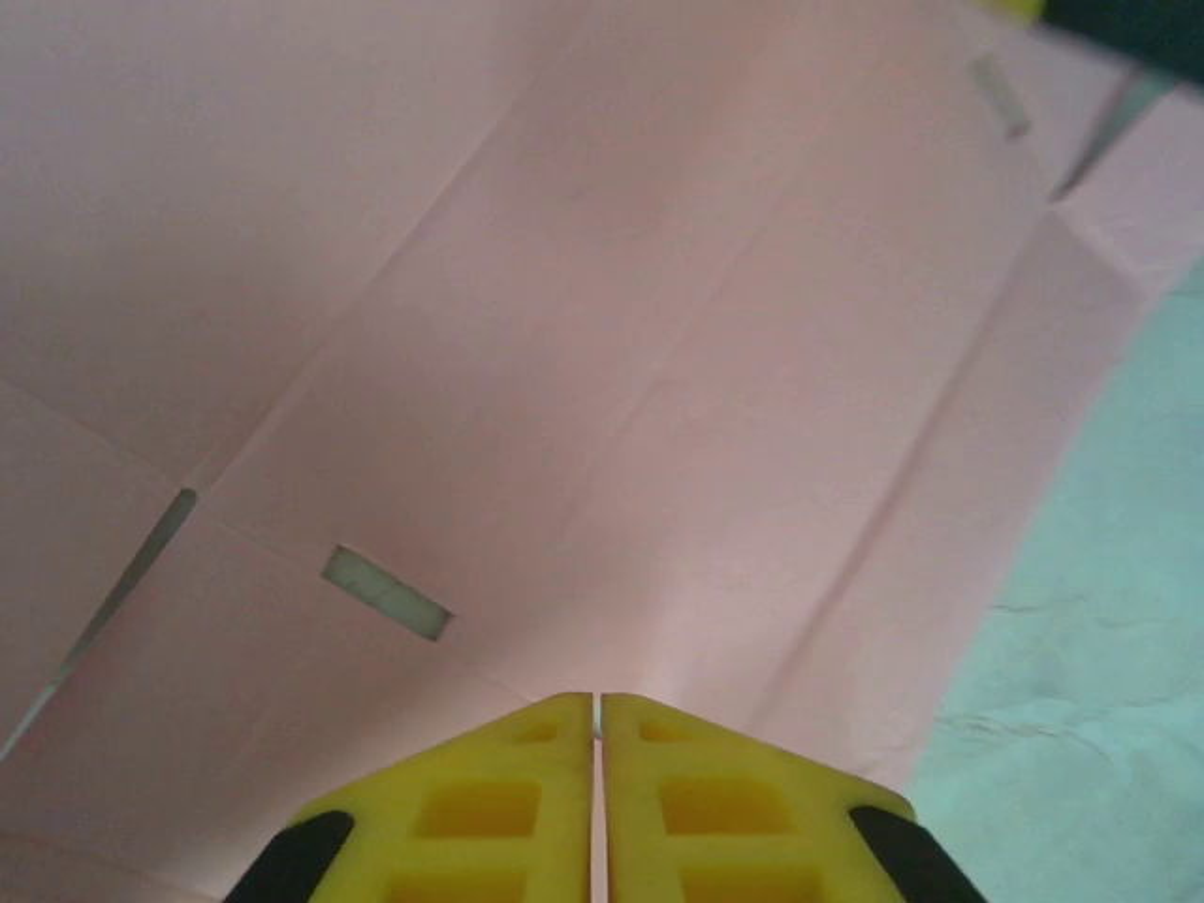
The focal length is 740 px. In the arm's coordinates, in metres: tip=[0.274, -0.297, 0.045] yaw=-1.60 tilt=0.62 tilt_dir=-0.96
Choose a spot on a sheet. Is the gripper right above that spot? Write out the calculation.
Sheet: at (621, 339)
Going straight down, the gripper lands at: (512, 665)
Error right in the picture ≈ 0.019 m
Error up in the picture ≈ 0.052 m
Picture right, in the arm's axes = (cos(yaw), sin(yaw)) = (cos(-1.60), sin(-1.60)) = (-0.029, -1.000)
Picture up, in the arm's axes = (-sin(yaw), cos(yaw)) = (1.000, -0.029)
Move = error right × picture right + error up × picture up = 0.019 × (-0.029, -1.000) + 0.052 × (1.000, -0.029) = (0.051, -0.021) m
Target = tip + move = (0.274, -0.297) + (0.051, -0.021) = (0.325, -0.318) m
Distance to move = √(0.051² + (-0.021)²) = 0.055 m
Lined up (within 0.02 m)? 0.055 ≥ 0.02, so no
